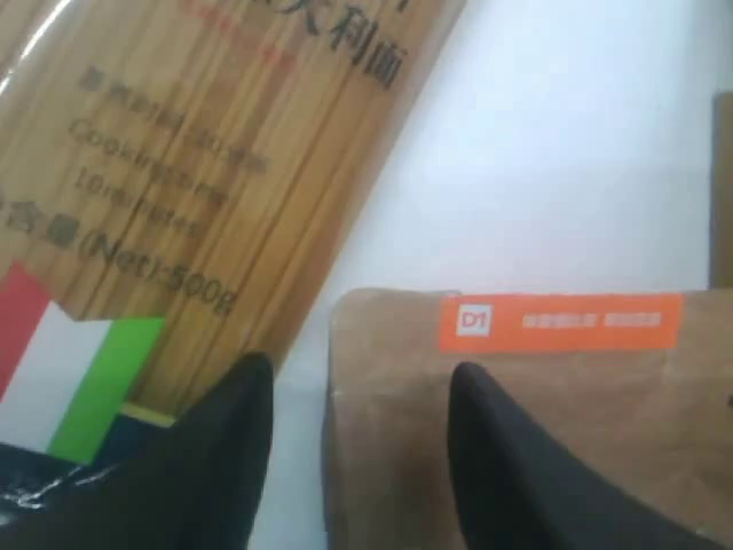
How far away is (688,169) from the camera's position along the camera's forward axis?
18.2 centimetres

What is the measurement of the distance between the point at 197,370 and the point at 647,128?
0.15m

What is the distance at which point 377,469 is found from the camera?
138 millimetres

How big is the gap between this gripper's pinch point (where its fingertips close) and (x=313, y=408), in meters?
0.04

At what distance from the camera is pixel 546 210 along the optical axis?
0.17 metres

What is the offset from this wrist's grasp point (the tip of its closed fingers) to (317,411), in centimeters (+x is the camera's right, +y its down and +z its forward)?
(-1.2, 1.2, 3.6)

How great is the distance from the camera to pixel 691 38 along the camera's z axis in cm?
17.6

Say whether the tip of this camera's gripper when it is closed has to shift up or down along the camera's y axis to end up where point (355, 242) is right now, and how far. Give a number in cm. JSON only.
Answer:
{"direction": "up", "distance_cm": 3.4}

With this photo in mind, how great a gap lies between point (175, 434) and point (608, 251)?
14.3 centimetres

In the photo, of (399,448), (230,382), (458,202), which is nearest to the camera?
(230,382)

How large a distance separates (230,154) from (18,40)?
41 millimetres

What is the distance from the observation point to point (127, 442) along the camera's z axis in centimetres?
12.0

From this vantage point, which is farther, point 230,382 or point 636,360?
point 636,360

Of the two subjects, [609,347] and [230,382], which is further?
[609,347]

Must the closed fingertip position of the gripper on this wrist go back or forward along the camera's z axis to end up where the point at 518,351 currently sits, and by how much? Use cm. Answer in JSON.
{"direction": "forward", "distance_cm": 2.4}

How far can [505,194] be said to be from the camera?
0.16 metres

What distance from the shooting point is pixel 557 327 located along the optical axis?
5.72 inches

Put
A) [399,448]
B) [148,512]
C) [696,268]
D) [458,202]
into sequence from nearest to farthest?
[148,512] < [399,448] < [458,202] < [696,268]

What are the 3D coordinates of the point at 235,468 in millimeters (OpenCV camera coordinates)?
(-20, 34, 88)

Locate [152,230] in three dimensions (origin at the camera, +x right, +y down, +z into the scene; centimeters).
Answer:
(-4.2, -0.4, 11.3)

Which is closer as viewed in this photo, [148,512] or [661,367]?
[148,512]

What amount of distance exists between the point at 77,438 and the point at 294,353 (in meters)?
0.05

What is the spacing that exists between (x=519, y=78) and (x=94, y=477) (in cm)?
14.5

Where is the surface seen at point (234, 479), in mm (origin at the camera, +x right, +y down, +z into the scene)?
(-20, 35, 88)

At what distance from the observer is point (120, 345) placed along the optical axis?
0.379ft

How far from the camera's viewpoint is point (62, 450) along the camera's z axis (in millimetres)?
117

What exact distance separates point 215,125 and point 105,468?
0.07 meters
